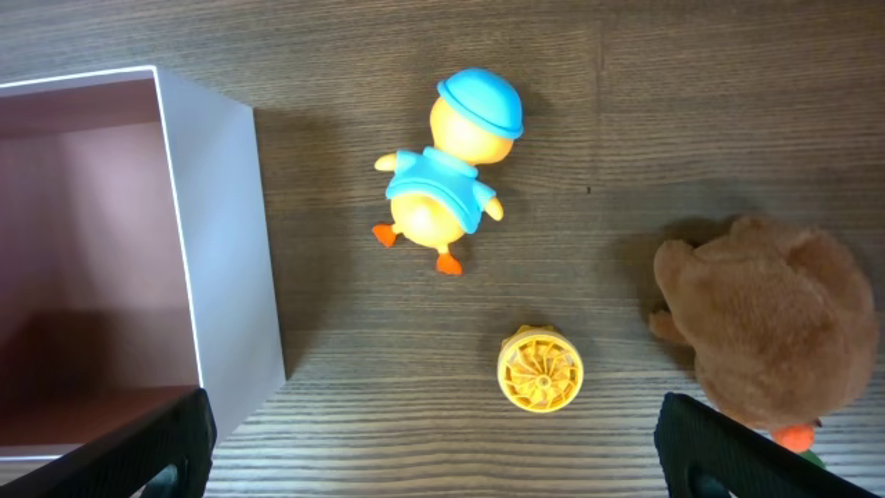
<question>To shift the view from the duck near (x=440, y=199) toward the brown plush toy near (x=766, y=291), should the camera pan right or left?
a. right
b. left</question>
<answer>a</answer>
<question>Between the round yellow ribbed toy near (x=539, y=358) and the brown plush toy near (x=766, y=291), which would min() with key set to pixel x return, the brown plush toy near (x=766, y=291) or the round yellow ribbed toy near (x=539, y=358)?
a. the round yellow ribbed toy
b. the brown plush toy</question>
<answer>a</answer>
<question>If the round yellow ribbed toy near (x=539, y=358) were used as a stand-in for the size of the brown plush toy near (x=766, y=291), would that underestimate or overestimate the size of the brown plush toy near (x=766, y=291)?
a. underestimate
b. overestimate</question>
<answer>a</answer>
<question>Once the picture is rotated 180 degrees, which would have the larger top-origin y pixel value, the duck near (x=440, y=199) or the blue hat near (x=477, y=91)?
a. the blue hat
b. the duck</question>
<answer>a</answer>
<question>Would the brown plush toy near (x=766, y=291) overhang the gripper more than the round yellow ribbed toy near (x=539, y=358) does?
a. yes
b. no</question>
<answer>a</answer>
